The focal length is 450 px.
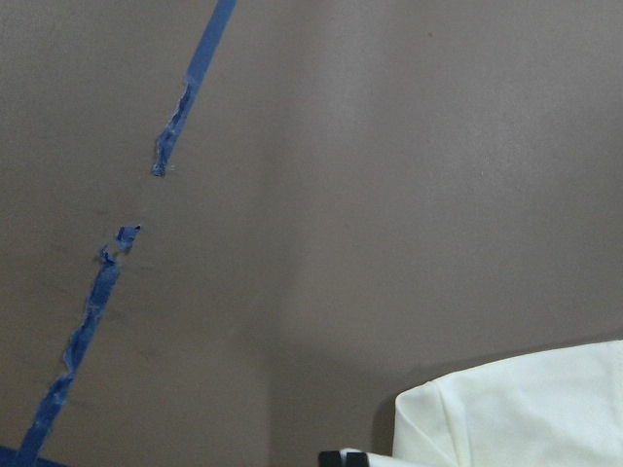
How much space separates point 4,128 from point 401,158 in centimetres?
21.0

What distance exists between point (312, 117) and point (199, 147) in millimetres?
65

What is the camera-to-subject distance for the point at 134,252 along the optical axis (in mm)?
225

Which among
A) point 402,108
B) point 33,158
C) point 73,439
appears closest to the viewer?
point 73,439

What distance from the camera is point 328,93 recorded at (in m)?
0.260

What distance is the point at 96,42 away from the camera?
0.810ft

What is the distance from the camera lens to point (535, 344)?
0.244 m

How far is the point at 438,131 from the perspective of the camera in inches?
10.42

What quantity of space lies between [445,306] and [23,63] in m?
0.258

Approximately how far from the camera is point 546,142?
27.4cm

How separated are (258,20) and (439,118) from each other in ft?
0.395

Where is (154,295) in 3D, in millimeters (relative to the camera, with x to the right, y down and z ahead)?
(-77, 29, 222)

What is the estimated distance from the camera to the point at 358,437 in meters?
0.220

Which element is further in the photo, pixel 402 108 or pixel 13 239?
pixel 402 108

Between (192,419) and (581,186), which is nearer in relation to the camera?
(192,419)

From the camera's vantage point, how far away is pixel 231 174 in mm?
241

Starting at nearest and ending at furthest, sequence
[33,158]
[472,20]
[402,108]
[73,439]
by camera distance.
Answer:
[73,439] < [33,158] < [402,108] < [472,20]

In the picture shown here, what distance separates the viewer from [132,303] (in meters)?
0.220

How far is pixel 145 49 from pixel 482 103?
198 mm

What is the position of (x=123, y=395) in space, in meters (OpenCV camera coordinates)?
(-0.087, 0.074, 0.210)

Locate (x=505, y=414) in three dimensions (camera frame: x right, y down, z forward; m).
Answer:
(0.098, 0.091, 0.229)

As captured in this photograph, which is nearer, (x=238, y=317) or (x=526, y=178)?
(x=238, y=317)

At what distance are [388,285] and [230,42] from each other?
16.3 centimetres
